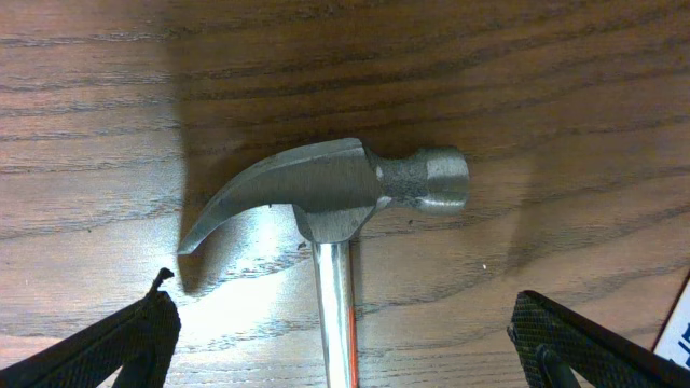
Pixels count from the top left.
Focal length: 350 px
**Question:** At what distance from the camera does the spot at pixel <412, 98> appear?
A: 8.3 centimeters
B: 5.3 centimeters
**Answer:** A

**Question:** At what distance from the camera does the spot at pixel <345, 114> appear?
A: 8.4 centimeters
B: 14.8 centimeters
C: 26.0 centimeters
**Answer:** A

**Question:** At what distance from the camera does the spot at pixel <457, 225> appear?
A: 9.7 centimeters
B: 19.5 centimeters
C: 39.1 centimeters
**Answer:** A

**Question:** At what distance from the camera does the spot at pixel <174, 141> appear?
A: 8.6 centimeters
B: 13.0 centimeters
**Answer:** A

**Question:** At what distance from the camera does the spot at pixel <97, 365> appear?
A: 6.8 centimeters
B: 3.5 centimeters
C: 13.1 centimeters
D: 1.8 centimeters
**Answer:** A

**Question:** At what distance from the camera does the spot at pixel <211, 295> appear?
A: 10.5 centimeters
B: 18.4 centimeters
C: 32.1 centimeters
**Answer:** A

